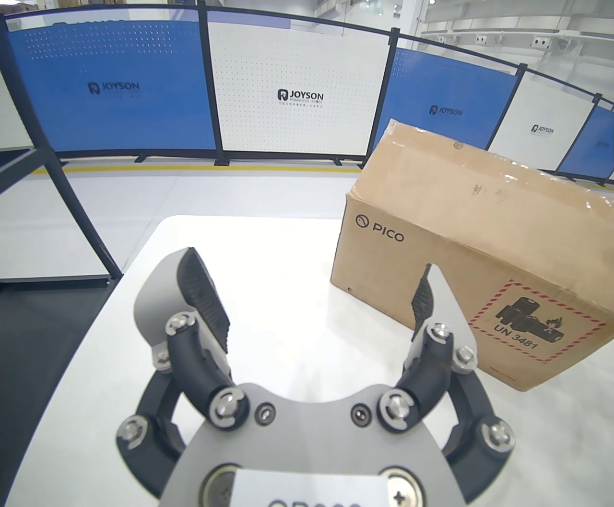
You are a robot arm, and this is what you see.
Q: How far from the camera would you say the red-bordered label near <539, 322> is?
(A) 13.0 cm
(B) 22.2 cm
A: (B) 22.2 cm
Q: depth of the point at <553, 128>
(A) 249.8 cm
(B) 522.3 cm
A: (A) 249.8 cm
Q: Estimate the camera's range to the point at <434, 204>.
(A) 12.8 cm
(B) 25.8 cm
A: (B) 25.8 cm
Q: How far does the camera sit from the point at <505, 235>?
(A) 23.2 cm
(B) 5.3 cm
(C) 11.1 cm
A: (A) 23.2 cm
